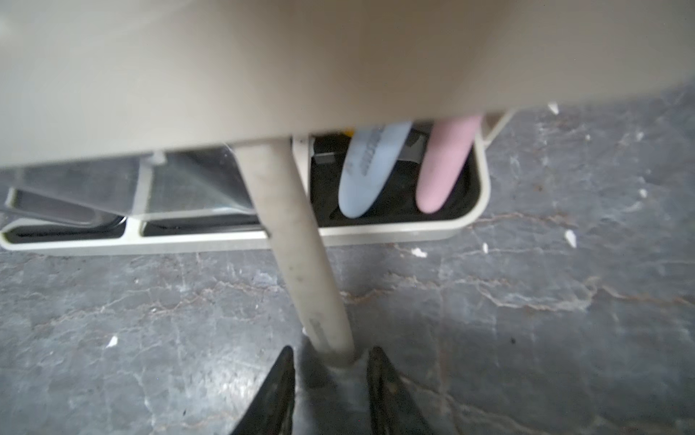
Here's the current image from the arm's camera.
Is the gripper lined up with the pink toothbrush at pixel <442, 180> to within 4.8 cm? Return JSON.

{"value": false}

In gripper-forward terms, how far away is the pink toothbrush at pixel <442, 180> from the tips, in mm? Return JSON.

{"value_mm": 24}

